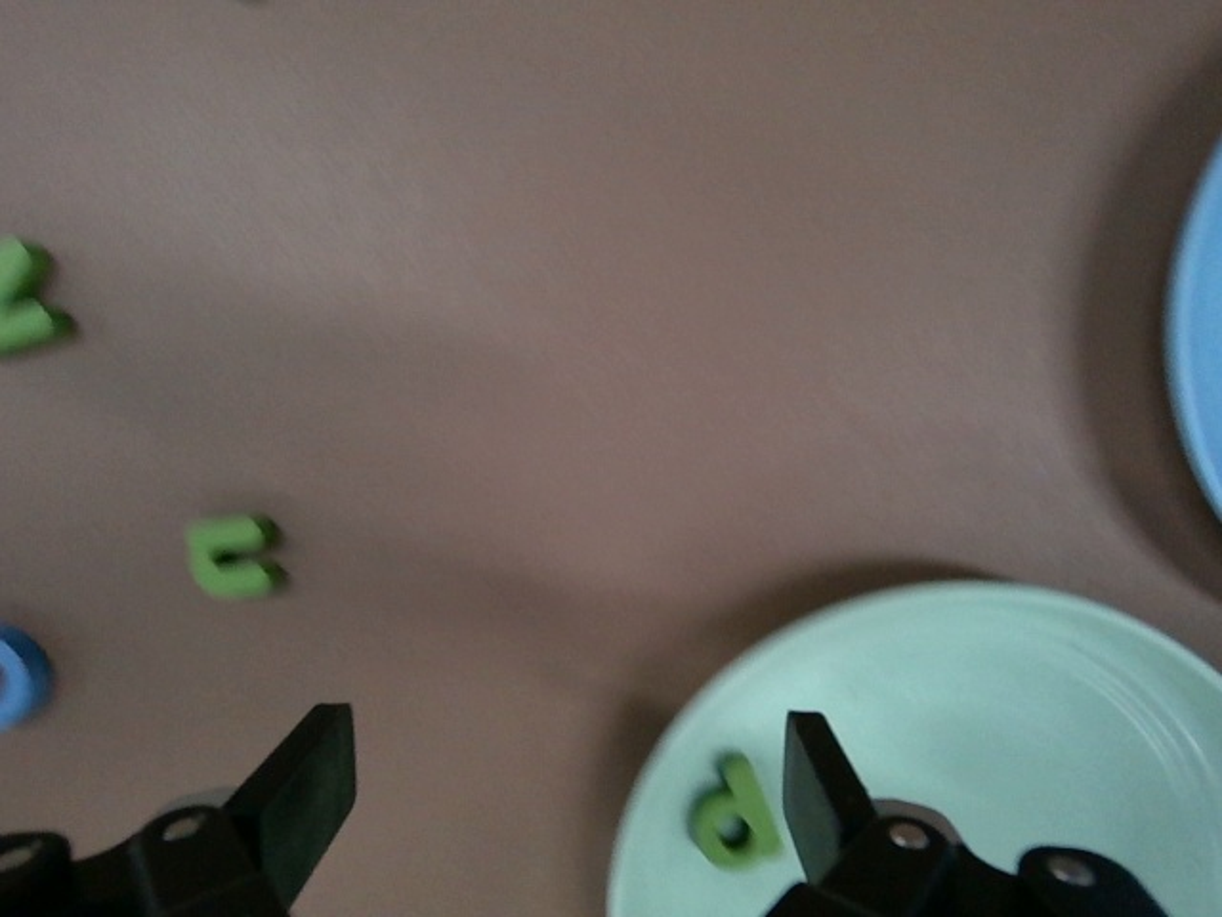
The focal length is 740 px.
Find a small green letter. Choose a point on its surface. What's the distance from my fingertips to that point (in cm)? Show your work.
Where the fingertips would meet: at (570, 746), depth ≈ 16.4 cm
Small green letter: at (235, 554), depth ≈ 23.4 cm
Ahead = object depth − fingertip depth = 23.4 − 16.4 = 7.0 cm
Right of the fingertips ≈ -11.1 cm
Down from the fingertips ≈ -3.4 cm
Distance = √(ahead² + right² + down²) = √(7.0² + (-11.1)² + (-3.4)²) = 13.6 cm
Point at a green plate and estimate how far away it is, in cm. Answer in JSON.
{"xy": [993, 709], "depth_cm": 22.3}
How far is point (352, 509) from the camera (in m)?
0.23
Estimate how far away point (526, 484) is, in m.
0.23
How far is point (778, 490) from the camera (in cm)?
22.4
